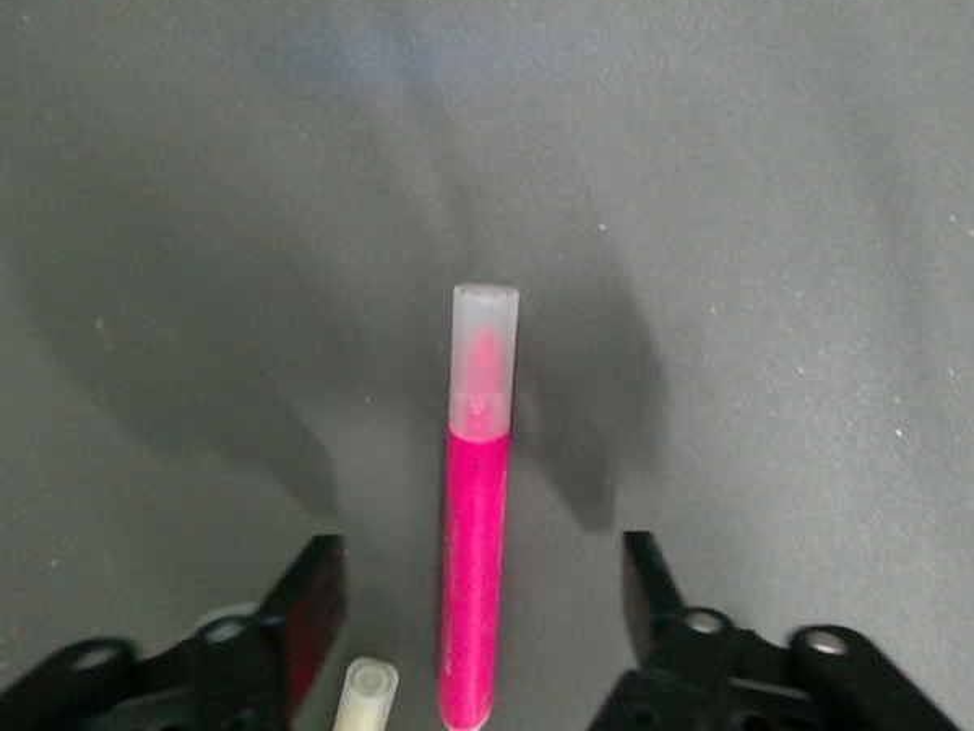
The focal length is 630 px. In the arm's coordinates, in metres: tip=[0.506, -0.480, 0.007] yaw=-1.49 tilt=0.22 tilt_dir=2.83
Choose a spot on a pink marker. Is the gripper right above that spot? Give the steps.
Pink marker: at (484, 307)
Spot straight below the gripper: (485, 583)
Error right in the image ≈ 0.003 m
Error up in the image ≈ 0.073 m
Image right, in the arm's axes = (cos(yaw), sin(yaw)) = (cos(-1.49), sin(-1.49)) = (0.081, -0.997)
Image up, in the arm's axes = (-sin(yaw), cos(yaw)) = (0.997, 0.081)
Move = error right × image right + error up × image up = 0.003 × (0.081, -0.997) + 0.073 × (0.997, 0.081) = (0.073, 0.003) m
Target = tip + move = (0.506, -0.480) + (0.073, 0.003) = (0.579, -0.477) m
Length of the move = √(0.073² + 0.003²) = 0.073 m
Lined up (within 0.02 m)? 0.073 ≥ 0.02, so no
